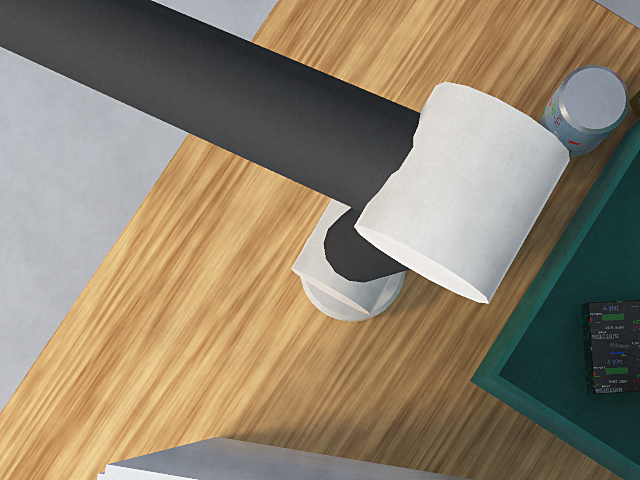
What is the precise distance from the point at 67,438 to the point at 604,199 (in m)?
0.572

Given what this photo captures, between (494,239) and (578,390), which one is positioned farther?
(578,390)

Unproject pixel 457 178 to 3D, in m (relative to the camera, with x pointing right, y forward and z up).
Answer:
(0.067, 0.673, 0.030)

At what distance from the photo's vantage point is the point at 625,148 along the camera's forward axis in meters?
1.286

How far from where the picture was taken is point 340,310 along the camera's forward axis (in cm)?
133.8

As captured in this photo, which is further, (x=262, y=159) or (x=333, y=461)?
(x=333, y=461)

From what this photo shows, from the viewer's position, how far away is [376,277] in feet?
3.465

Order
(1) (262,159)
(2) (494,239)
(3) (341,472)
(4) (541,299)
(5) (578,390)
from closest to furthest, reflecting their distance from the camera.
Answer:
1. (2) (494,239)
2. (1) (262,159)
3. (3) (341,472)
4. (4) (541,299)
5. (5) (578,390)

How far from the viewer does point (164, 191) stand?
1.389m

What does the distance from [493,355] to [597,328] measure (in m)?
0.118

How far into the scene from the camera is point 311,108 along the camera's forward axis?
715 mm

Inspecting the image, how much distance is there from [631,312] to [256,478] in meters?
0.645

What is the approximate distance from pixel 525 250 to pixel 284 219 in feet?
0.801

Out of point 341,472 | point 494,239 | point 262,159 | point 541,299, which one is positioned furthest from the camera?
point 541,299

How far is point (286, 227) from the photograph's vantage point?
1384 mm

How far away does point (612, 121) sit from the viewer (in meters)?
1.270

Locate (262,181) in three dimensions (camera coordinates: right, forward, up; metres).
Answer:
(-0.058, 1.390, 0.059)

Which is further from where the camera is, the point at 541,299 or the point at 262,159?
the point at 541,299

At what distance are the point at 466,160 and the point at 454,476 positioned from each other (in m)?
0.726

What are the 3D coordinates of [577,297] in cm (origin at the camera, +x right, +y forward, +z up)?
(25.6, 136.8, -5.7)

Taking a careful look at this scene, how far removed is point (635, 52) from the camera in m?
1.403

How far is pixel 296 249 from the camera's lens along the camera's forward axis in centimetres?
138.1

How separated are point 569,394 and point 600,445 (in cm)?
17.3
